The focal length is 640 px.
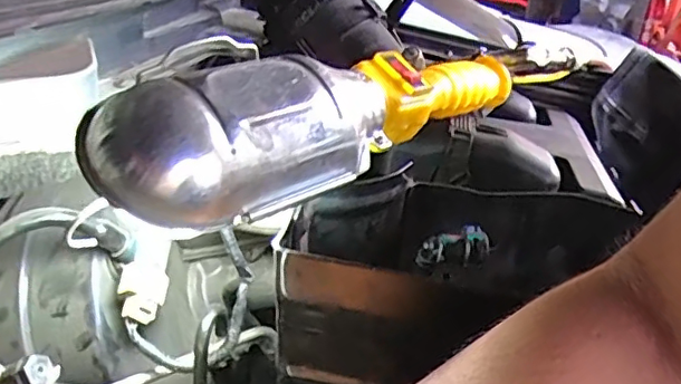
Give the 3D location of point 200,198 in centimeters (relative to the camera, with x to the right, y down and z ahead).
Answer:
(-5.9, 0.3, 27.0)

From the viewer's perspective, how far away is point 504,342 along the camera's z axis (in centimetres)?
23.5

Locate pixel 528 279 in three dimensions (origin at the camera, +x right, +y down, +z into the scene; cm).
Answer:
(12.2, 5.7, 41.3)

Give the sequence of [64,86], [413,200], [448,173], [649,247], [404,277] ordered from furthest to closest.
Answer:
[448,173] > [413,200] > [64,86] > [404,277] > [649,247]

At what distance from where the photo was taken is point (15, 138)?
1.076 ft

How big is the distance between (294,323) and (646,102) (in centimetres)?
46.2

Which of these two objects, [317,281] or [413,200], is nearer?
[317,281]

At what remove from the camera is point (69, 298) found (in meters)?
0.420

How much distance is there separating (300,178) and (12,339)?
10.02 inches

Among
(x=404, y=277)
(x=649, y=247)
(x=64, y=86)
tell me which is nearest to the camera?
(x=649, y=247)

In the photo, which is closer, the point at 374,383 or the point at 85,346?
the point at 374,383

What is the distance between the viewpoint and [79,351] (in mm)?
417

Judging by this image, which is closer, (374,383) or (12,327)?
(374,383)

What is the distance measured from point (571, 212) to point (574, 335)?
0.193 meters

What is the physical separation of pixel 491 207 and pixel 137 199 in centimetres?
22.0

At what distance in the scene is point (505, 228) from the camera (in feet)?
1.314

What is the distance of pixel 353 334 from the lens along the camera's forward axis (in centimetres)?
31.9

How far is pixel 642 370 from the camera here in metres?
0.206

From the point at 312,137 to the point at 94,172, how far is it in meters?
0.100

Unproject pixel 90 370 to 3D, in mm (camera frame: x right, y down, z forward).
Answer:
(-162, 116, 415)

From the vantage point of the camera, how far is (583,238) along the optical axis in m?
0.405

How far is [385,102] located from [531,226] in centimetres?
12.6

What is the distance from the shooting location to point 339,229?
0.364m
